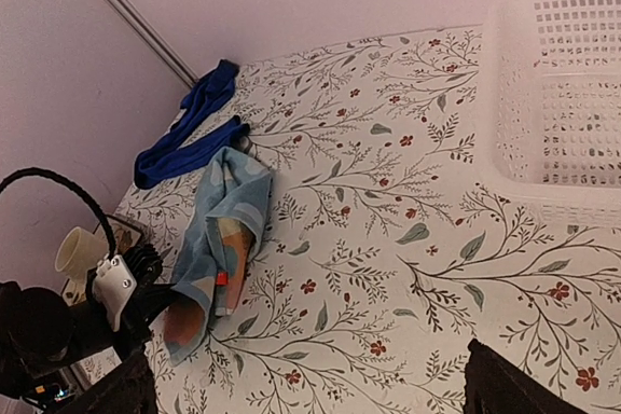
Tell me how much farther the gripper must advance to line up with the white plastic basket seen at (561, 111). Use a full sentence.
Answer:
Projected onto the approach axis, the distance from the fingertips to the white plastic basket seen at (561, 111) comes to 26.0 cm.
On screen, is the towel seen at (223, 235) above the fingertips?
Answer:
Yep.
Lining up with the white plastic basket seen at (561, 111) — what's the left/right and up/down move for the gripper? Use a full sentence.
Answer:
Lining up the fingers on the white plastic basket seen at (561, 111) means moving them 27.1 cm right and 2.4 cm up.
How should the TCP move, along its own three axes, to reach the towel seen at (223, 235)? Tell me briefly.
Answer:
Move 10.0 cm left, 15.2 cm down and 30.9 cm forward.
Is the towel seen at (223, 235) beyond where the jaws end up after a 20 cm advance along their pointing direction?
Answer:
yep
